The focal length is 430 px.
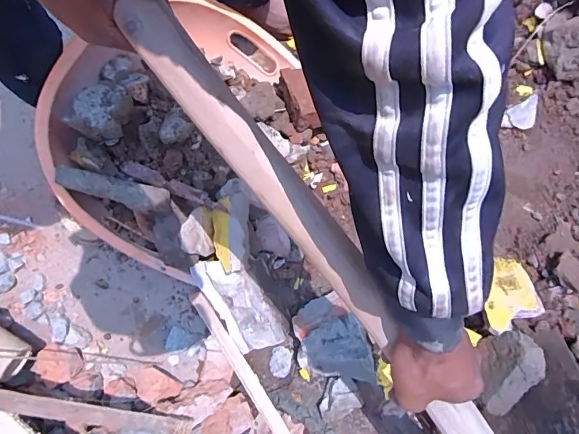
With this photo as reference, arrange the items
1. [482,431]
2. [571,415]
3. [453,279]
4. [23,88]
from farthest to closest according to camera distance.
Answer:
[23,88] → [571,415] → [482,431] → [453,279]

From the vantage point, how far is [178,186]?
0.590 m

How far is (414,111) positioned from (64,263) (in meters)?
0.640

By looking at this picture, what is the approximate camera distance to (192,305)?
64.8 cm

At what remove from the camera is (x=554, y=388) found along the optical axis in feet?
1.744

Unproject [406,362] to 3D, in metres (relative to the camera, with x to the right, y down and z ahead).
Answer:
(0.086, 0.108, 0.318)

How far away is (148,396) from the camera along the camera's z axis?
0.561 metres

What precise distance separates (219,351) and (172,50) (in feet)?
1.431

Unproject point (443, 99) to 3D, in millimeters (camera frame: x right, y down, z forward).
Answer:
(61, -47, 170)

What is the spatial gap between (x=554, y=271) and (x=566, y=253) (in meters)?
0.032

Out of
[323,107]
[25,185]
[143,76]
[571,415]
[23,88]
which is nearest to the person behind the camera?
[323,107]

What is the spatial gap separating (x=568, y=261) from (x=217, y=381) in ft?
1.782

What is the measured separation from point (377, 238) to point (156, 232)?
440mm

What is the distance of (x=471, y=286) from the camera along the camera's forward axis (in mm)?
241

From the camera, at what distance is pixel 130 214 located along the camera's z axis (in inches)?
25.08

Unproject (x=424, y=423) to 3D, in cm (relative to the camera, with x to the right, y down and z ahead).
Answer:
(17.7, 27.0, 56.2)

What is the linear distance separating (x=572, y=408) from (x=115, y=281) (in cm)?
63.3

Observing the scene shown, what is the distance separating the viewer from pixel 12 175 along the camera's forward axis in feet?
2.333

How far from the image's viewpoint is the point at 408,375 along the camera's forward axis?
0.317 metres

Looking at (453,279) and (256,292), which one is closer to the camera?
(453,279)

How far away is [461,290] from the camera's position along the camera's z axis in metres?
0.241

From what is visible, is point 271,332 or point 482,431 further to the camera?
point 271,332

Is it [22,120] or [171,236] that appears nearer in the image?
[171,236]
